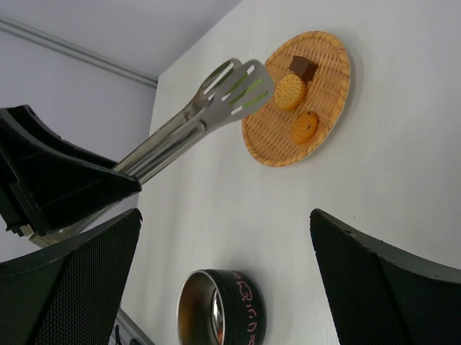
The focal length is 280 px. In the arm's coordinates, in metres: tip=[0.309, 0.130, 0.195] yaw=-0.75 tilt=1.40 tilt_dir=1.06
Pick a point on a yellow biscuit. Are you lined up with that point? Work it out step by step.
Yellow biscuit: at (290, 91)
Where the gripper would land if it went straight down: (389, 246)
Gap right in the picture ≈ -0.070 m
Gap up in the picture ≈ 0.204 m
Picture right, in the arm's axes = (cos(yaw), sin(yaw)) = (cos(-0.75), sin(-0.75)) = (0.732, -0.682)
Picture up, in the arm's axes = (-sin(yaw), cos(yaw)) = (0.682, 0.732)
Move = gap right × picture right + gap up × picture up = -0.070 × (0.732, -0.682) + 0.204 × (0.682, 0.732) = (0.088, 0.197) m
Target = tip + move = (0.309, 0.130) + (0.088, 0.197) = (0.397, 0.327) m
Length of the move = √(0.088² + 0.197²) = 0.216 m
Lined up (within 0.02 m)? 0.216 ≥ 0.02, so no
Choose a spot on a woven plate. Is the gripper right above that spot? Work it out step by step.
Woven plate: at (266, 129)
Where the gripper would land if it went straight down: (389, 246)
Gap right in the picture ≈ -0.125 m
Gap up in the picture ≈ 0.178 m
Picture right, in the arm's axes = (cos(yaw), sin(yaw)) = (cos(-0.75), sin(-0.75)) = (0.732, -0.682)
Picture up, in the arm's axes = (-sin(yaw), cos(yaw)) = (0.682, 0.732)
Move = gap right × picture right + gap up × picture up = -0.125 × (0.732, -0.682) + 0.178 × (0.682, 0.732) = (0.030, 0.216) m
Target = tip + move = (0.309, 0.130) + (0.030, 0.216) = (0.339, 0.346) m
Length of the move = √(0.030² + 0.216²) = 0.218 m
Lined up (within 0.02 m)? 0.218 ≥ 0.02, so no
